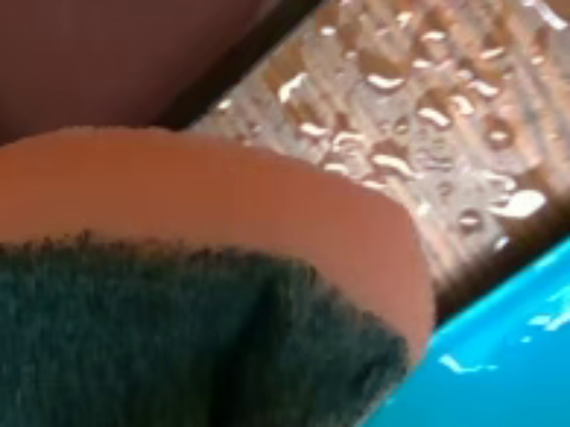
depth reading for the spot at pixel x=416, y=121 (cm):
29
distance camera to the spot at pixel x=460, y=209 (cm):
30
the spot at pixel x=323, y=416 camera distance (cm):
9
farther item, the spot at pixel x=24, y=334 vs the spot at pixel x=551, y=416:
spot at pixel x=551, y=416
